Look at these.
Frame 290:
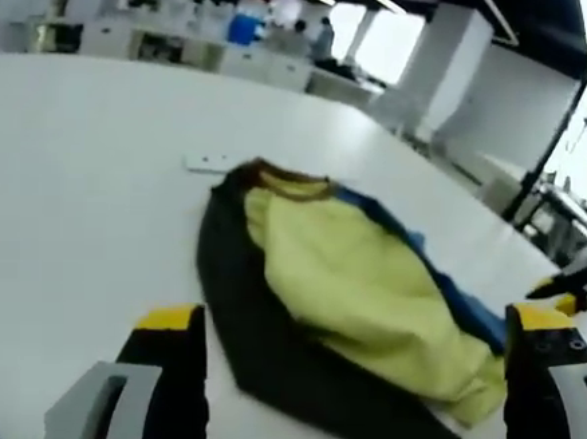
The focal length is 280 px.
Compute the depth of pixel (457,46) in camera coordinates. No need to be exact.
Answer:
Looks like 304 cm.
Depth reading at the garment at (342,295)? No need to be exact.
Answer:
I'd say 22 cm.
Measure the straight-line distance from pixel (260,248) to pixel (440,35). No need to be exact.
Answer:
Straight line: 465 cm.
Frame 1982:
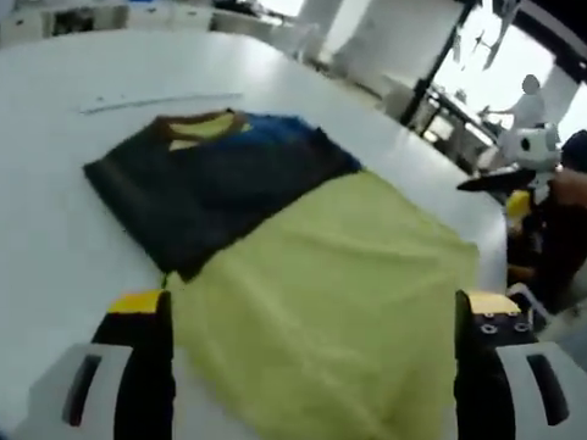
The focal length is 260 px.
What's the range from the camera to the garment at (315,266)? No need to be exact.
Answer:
I'd estimate 22 cm.
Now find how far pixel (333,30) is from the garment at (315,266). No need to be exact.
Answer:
About 436 cm, straight-line.
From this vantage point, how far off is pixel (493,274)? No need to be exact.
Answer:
It's about 30 cm away.
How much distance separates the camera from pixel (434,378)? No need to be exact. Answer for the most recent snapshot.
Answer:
Pixel (434,378) sits about 17 cm away.
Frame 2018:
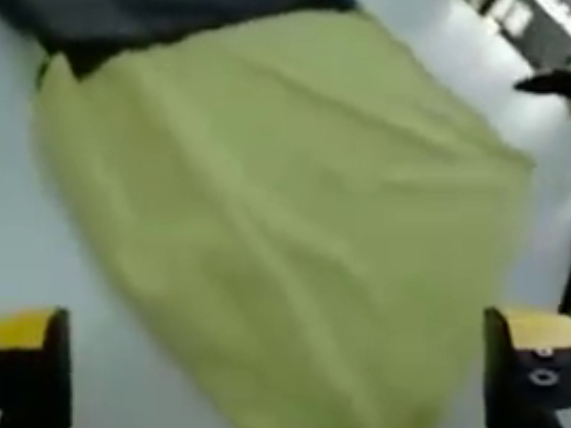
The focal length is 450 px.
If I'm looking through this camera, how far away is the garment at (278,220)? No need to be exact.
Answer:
Roughly 21 cm from the viewpoint.
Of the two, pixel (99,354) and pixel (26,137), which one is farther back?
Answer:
Probably pixel (26,137).
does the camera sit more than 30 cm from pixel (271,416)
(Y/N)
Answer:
N
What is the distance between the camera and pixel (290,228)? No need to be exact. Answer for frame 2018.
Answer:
Maybe 21 cm.
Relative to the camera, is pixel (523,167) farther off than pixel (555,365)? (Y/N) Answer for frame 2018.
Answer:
Y
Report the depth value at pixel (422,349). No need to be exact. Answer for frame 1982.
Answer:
It's roughly 19 cm from the lens.
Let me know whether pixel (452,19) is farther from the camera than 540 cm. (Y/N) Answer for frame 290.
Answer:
N
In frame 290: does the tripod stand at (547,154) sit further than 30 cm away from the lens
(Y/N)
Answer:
Y
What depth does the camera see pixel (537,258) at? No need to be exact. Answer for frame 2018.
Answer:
It's roughly 31 cm from the lens.
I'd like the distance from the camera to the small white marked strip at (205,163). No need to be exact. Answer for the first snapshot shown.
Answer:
It's roughly 37 cm from the lens.
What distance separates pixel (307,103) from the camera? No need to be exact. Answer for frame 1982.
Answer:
51 cm.
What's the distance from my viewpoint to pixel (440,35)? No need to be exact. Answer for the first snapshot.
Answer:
Depth: 325 cm.
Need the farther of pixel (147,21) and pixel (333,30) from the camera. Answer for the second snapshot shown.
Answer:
I think pixel (333,30).
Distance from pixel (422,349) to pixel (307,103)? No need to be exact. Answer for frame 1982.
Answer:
It's about 49 cm.
